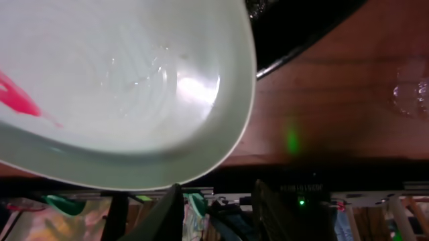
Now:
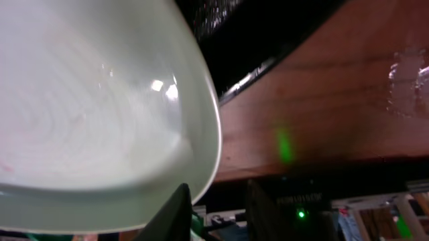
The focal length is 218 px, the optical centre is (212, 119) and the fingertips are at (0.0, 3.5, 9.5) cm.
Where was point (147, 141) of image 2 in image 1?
[180, 113]
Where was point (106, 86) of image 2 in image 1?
[160, 58]
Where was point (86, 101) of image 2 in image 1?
[141, 70]
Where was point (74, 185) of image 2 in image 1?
[108, 149]
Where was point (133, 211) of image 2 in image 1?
[152, 176]
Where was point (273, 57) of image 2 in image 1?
[299, 46]
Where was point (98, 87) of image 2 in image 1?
[154, 59]
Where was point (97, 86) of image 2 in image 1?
[153, 57]
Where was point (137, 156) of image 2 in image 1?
[169, 126]
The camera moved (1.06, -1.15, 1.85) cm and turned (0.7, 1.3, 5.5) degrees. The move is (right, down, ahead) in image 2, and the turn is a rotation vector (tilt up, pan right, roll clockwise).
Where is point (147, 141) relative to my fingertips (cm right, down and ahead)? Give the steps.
In image 1: (180, 113)
Lens distortion: small
Corrected for the turn = (180, 113) rotated by (-0.7, -1.3, -5.5) degrees = (175, 119)
Parallax in x = 175 - 147 = 28 px
Pixels from centre = 175 - 212 = -37 px
Depth = (focal length * move right - pixels from centre * move ahead) / parallax = (218 * 1.06 - (-37) * 1.85) / 28 = (231.08 - (-68.45)) / 28 = 299.53 / 28 = 10.7 cm
Right of the camera = (x - centre x) * depth / focal length = (147 - 212) * 10.7 / 218 = -3.2 cm
Down from the camera = (y - centre y) * depth / focal length = (141 - 119) * 10.7 / 218 = 1.1 cm
From the fingertips = (right, down, depth) - fingertips = (-3.2, 1.1, 10.7) - (0.0, 3.5, 9.5) = (-3.2, -2.4, 1.2) cm
Between the fingers? no
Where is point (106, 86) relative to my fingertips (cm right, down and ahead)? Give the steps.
In image 1: (160, 58)
Lens distortion: small
Corrected for the turn = (160, 58) rotated by (-0.7, -1.3, -5.5) degrees = (149, 66)
Parallax in x = 149 - 106 = 43 px
Pixels from centre = 149 - 212 = -63 px
Depth = (focal length * move right - pixels from centre * move ahead) / parallax = (218 * 1.06 - (-63) * 1.85) / 43 = (231.08 - (-116.55)) / 43 = 347.63 / 43 = 8.1 cm
Right of the camera = (x - centre x) * depth / focal length = (106 - 212) * 8.1 / 218 = -3.9 cm
Down from the camera = (y - centre y) * depth / focal length = (86 - 119) * 8.1 / 218 = -1.2 cm
From the fingertips = (right, down, depth) - fingertips = (-3.9, -1.2, 8.1) - (0.0, 3.5, 9.5) = (-3.9, -4.7, -1.4) cm
Between the fingers? no
